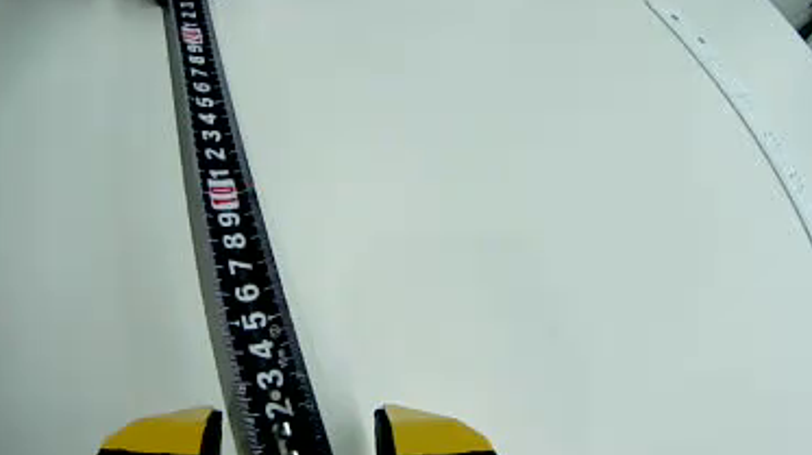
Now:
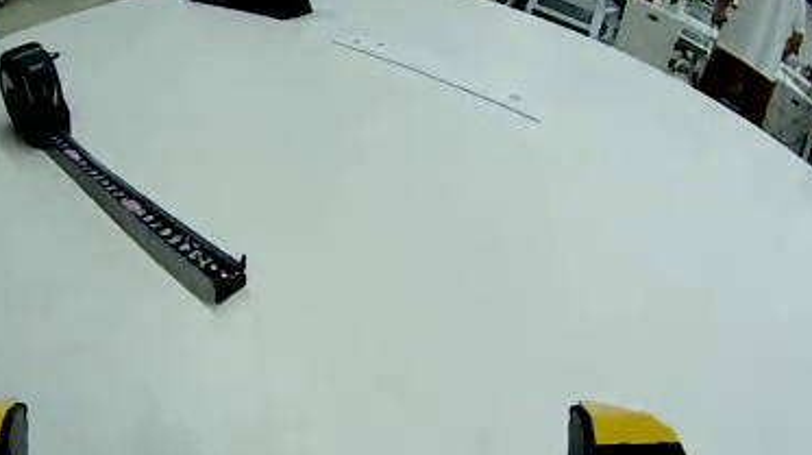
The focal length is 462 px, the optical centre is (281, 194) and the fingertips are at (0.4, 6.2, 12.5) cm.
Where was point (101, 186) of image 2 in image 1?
[190, 86]
